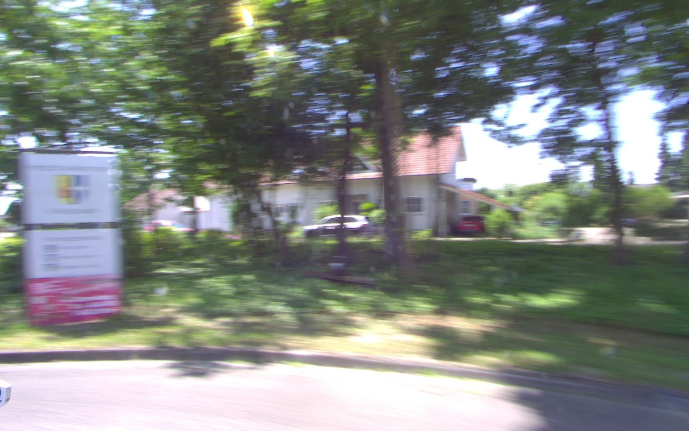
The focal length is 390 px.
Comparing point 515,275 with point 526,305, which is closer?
point 526,305

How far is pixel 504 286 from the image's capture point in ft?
22.4

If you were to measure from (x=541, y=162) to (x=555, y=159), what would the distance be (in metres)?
0.95

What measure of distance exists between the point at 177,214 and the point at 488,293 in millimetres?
35667

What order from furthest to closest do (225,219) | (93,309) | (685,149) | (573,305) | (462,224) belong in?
(685,149) → (225,219) → (462,224) → (93,309) → (573,305)

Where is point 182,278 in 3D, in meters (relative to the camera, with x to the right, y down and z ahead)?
(-3.87, 1.45, 9.53)

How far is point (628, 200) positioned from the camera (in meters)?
8.15

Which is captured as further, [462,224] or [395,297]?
[462,224]

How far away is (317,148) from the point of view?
9.31m

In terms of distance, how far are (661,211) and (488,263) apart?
2930 centimetres

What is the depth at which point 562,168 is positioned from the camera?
1253 cm

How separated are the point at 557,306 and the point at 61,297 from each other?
24.6 ft

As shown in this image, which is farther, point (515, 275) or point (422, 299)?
point (515, 275)

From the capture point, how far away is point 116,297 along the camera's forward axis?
21.0ft

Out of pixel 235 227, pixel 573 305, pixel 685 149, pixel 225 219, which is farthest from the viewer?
pixel 685 149

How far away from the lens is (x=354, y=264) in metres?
10.2

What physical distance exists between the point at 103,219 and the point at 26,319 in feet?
5.76

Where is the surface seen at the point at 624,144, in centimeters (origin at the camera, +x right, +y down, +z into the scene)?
(611, -149, 841)

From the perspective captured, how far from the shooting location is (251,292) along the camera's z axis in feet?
23.0

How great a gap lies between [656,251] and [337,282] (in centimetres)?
893

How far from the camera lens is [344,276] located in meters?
8.09

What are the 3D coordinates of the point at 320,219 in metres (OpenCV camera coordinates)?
(-1.67, 0.27, 27.82)

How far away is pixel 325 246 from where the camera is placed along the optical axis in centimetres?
1628
